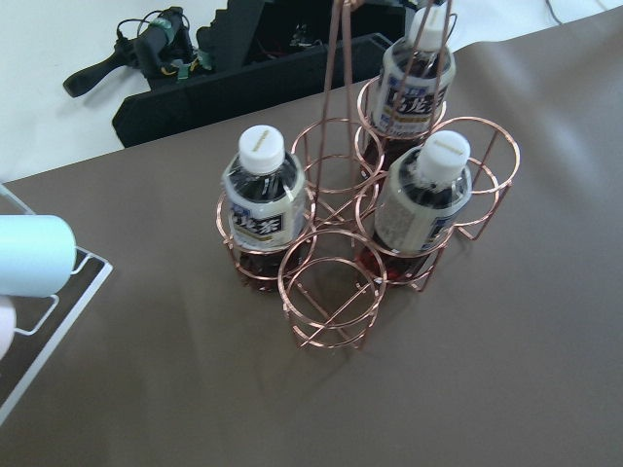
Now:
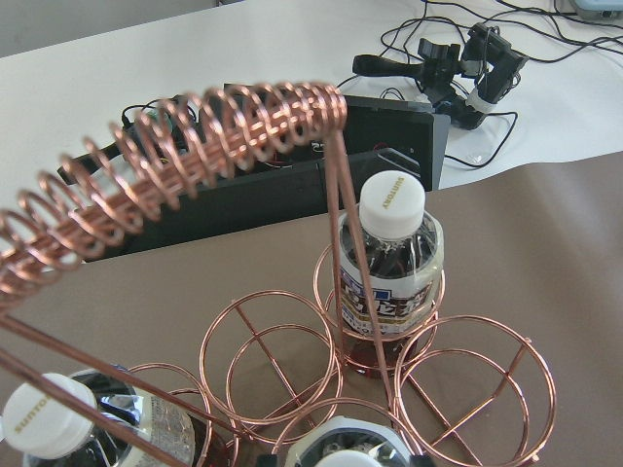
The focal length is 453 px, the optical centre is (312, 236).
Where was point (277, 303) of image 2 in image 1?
[312, 151]
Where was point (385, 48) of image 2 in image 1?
out of view
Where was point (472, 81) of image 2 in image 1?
out of view
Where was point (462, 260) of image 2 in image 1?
[438, 109]
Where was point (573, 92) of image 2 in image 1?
out of view
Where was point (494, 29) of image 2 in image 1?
out of view
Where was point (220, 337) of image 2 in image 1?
hidden
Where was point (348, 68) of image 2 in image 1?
out of view
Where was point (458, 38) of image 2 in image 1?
out of view
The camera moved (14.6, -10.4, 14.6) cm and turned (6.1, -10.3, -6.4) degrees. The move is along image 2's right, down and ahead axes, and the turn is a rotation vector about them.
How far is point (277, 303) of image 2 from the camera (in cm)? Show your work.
Match in image 1: (312, 151)
Lens distortion: small
Without the rotation = (312, 151) rotated by (-6.1, 10.3, 6.4) degrees = (401, 204)
Shift in x = 401 - 277 = 124 px
Pixels from centre = 401 - 312 = 89 px
Depth = (focal length × move right - pixels from centre × move ahead) / shift = (453 × 14.6 - 89 × 14.6) / 124 = (6613.8 - 1299.4) / 124 = 5314.4 / 124 = 42.9 cm
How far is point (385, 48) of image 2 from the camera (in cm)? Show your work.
Match in image 1: out of view, so can't triangulate
Estimated depth ≈ 81.1 cm
